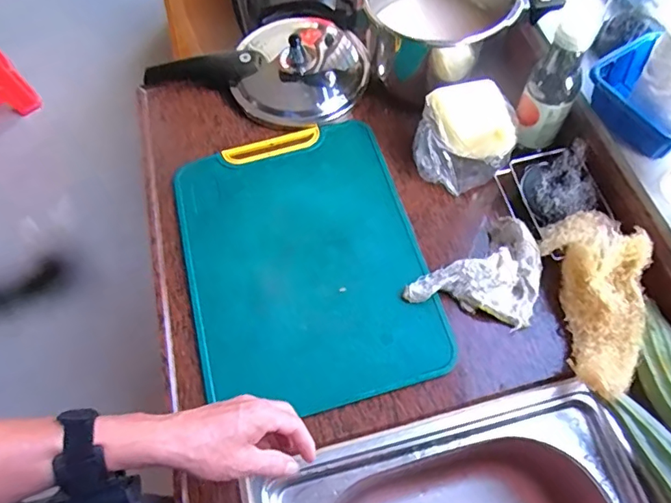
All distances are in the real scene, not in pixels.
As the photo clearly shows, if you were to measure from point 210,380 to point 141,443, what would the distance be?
195 mm

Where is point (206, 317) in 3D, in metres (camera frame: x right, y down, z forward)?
(-0.166, 0.085, 0.651)

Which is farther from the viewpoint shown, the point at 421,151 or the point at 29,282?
the point at 29,282

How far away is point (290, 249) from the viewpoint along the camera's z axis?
2.238ft

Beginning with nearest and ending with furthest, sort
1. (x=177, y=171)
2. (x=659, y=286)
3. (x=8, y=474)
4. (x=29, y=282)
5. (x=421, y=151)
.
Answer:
(x=8, y=474), (x=659, y=286), (x=421, y=151), (x=177, y=171), (x=29, y=282)

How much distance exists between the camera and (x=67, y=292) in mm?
2061

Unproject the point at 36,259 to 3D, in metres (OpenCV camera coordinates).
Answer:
(-1.140, 0.032, 1.933)

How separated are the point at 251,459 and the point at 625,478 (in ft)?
1.340

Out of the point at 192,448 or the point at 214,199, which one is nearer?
the point at 192,448

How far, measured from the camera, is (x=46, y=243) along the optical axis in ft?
6.381

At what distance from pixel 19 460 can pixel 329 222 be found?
0.429 metres

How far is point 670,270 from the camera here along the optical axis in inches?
22.42

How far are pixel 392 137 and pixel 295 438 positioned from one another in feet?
1.501

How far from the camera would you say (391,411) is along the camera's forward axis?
575 millimetres

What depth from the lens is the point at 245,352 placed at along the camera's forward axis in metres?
0.618

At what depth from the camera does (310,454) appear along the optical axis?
48.9 centimetres

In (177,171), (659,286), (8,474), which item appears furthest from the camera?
(177,171)

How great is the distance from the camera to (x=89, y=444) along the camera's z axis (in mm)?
399

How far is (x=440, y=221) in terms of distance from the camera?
68.7cm

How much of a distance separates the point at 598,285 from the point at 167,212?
0.572 metres

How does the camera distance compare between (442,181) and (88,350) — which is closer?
(442,181)

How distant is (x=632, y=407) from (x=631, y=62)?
414 millimetres

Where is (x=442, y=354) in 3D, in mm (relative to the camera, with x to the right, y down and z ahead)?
(127, 121, 591)
